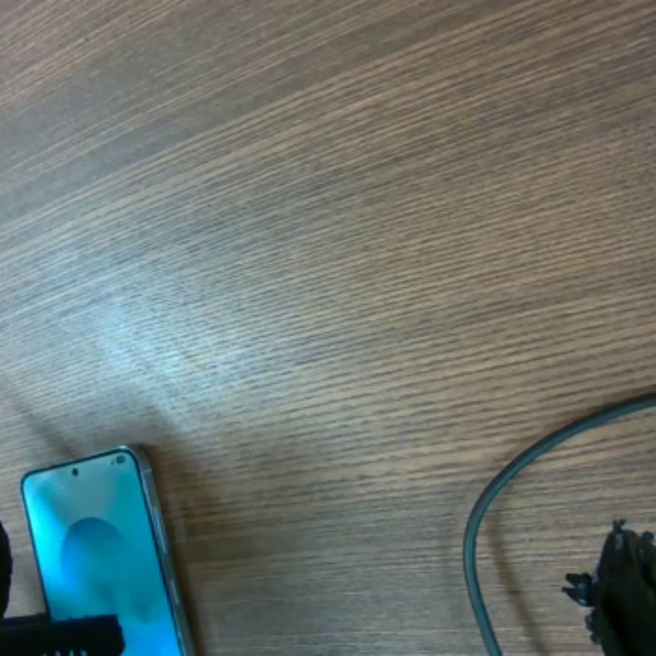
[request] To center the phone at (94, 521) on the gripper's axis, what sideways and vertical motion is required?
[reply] left 8.9 cm, then down 10.7 cm
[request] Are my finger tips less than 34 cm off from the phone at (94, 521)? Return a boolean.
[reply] true
